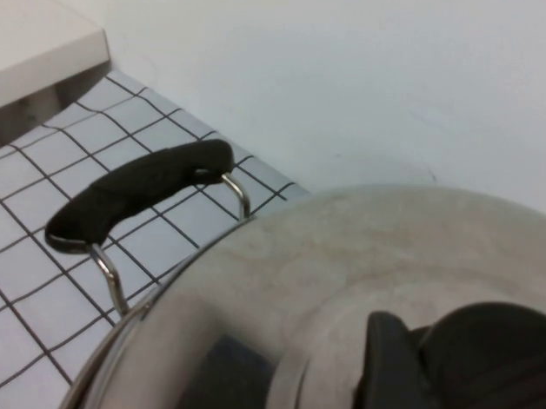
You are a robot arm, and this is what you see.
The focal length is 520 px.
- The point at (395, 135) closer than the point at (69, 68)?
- Yes
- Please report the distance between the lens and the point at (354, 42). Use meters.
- 0.313 meters
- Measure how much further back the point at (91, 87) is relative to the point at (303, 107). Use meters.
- 0.155 meters
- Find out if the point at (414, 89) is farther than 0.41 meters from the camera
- No
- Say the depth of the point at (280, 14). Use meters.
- 0.343 meters
